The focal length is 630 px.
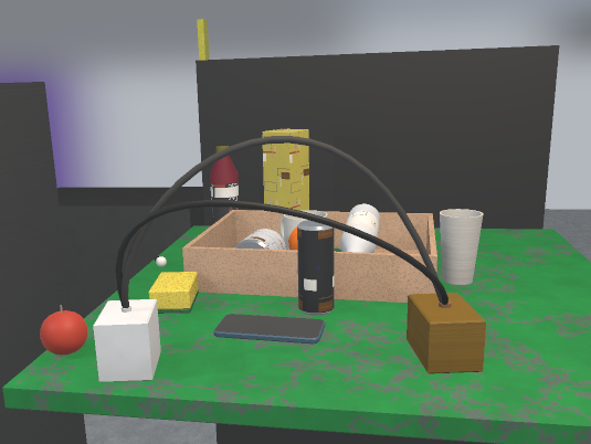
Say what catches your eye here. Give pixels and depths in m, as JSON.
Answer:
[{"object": "cup", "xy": [460, 244], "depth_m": 1.033}, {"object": "can", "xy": [315, 267], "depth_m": 0.907}, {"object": "sponge", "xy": [175, 292], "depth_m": 0.933}, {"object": "phone", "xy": [270, 328], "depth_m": 0.859}]

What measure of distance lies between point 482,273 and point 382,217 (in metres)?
0.226

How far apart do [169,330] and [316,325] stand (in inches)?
8.12

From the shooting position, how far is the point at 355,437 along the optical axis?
1.735 meters

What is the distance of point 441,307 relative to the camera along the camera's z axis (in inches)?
30.43

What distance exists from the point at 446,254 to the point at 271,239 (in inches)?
11.41

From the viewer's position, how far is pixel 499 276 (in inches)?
43.10

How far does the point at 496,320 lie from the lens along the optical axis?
902 mm

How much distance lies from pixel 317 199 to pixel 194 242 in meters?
0.592

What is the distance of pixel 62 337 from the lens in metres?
0.772

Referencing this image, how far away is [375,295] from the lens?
0.982 m

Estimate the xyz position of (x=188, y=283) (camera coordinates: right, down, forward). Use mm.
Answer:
(-166, 95, 965)

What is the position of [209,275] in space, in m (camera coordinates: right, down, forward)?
(-0.141, 0.088, 1.025)

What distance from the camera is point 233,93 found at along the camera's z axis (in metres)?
1.562

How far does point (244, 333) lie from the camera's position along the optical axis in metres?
0.845

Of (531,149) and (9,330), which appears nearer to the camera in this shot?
(9,330)

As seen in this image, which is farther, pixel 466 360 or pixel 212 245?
pixel 212 245

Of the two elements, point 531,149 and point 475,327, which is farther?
point 531,149
